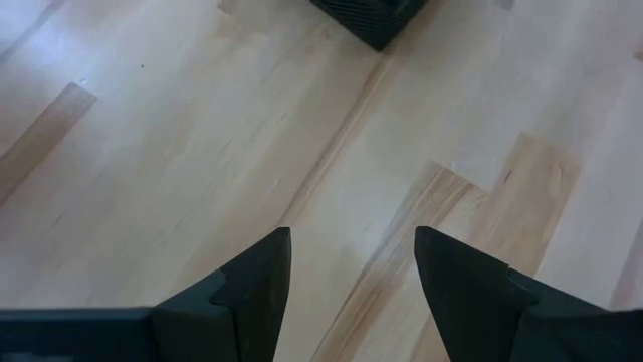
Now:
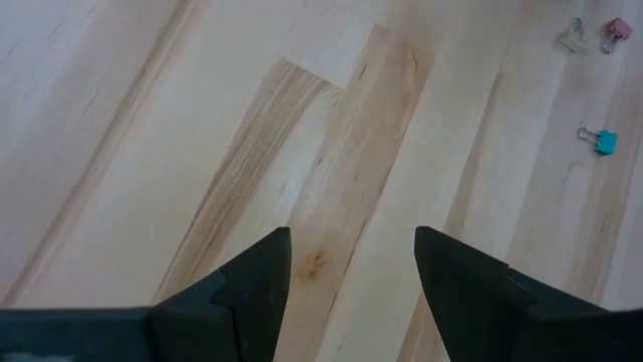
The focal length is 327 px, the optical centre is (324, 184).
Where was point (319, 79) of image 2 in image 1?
[466, 182]
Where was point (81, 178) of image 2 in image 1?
hidden
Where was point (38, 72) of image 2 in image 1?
[240, 164]
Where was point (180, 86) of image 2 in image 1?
[344, 181]
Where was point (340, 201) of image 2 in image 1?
hidden
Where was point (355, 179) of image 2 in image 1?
hidden
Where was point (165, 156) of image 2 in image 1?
[326, 241]
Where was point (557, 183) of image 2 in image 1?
out of view
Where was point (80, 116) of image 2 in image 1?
[265, 200]
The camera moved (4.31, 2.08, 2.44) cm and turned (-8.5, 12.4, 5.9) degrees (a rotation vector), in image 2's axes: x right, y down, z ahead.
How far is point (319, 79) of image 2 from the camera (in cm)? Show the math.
Match in image 1: (466, 182)
Lens distortion: small
With the camera's turn undone = (466, 182) rotated by (8.5, -12.4, -5.9) degrees = (386, 124)
Parallax in x = 386 - 319 = 67 px
Pixels from centre = 386 - 324 = 62 px
Depth = (focal length × move right - pixels from centre × move ahead) / parallax = (327 × 4.31 - 62 × 2.44) / 67 = (1409.37 - 151.28) / 67 = 1258.09 / 67 = 18.8 cm
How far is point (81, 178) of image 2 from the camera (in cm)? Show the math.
Match in image 1: hidden, so can't triangulate
Depth by eye ≈ 15.5 cm
